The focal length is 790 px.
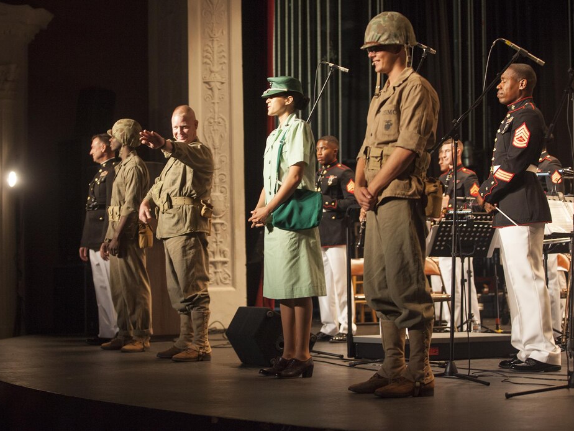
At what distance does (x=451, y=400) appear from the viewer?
3458 millimetres

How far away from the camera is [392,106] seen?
3.65 m

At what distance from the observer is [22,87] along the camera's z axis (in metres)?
9.89

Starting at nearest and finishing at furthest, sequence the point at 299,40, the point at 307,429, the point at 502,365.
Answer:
1. the point at 307,429
2. the point at 502,365
3. the point at 299,40

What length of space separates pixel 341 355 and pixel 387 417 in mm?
2303

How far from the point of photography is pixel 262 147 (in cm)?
855

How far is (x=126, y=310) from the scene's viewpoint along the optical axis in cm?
611

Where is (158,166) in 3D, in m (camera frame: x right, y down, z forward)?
(-1.23, -0.47, 7.52)

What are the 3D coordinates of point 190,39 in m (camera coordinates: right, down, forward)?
(-0.95, -1.73, 7.71)

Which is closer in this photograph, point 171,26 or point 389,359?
point 389,359

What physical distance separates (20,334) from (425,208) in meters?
7.31

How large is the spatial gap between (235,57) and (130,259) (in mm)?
2626

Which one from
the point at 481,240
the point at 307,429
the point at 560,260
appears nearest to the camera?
the point at 307,429

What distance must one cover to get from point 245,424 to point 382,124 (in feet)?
4.99

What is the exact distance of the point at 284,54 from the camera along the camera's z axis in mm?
9180

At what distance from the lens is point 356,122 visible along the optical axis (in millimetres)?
9245

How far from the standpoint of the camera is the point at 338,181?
22.6ft

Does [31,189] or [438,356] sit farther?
[31,189]

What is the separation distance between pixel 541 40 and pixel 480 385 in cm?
657

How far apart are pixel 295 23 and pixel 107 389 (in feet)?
20.2

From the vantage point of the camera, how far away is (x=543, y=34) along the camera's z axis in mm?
9450

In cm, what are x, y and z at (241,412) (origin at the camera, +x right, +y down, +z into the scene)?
(-18, 80, 322)

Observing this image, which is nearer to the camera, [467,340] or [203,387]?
[203,387]
